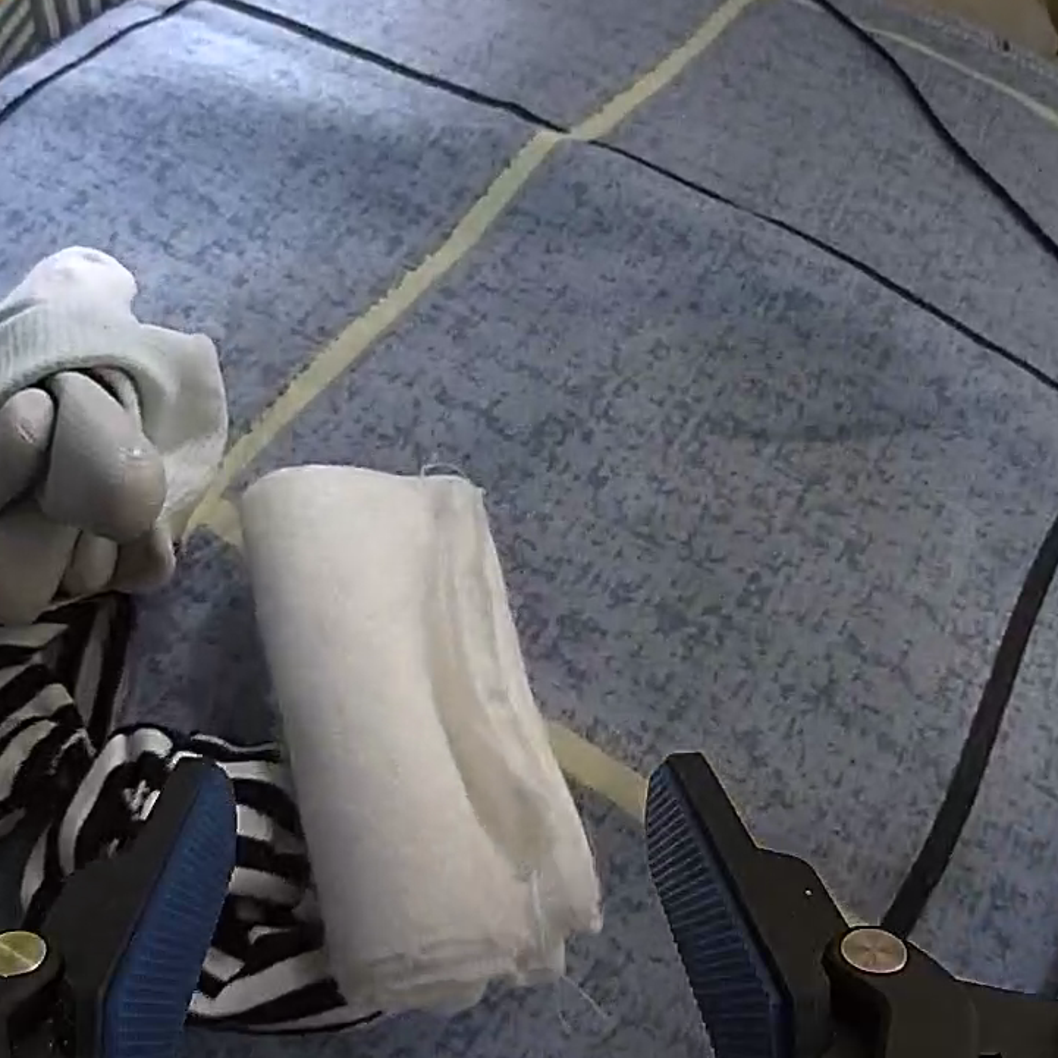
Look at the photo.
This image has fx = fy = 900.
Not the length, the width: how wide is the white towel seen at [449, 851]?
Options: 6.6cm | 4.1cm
4.1cm
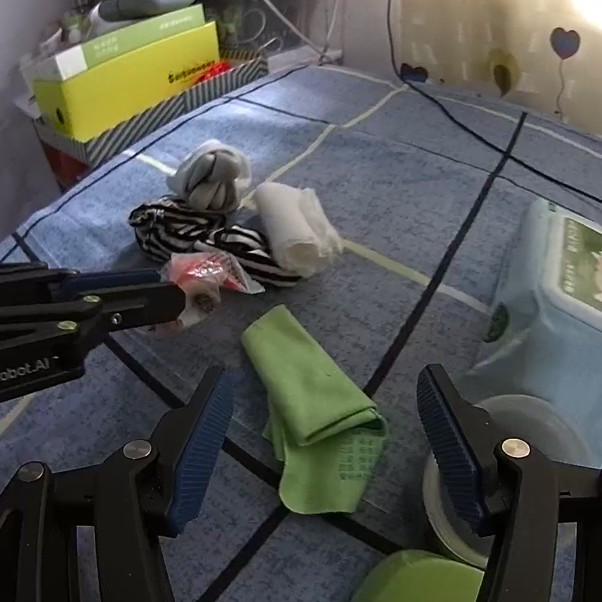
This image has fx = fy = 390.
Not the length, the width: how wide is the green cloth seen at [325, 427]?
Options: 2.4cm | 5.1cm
5.1cm
